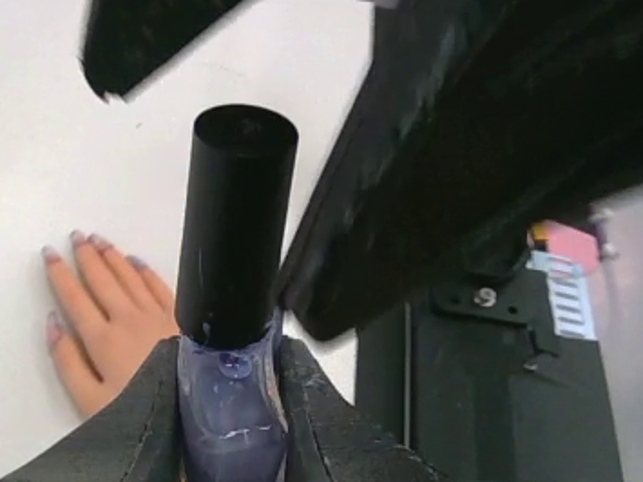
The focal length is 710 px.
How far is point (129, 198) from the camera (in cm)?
51.4
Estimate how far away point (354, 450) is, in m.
0.09
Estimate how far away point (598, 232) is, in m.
0.54
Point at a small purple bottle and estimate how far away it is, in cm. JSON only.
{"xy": [243, 144], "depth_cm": 9.5}
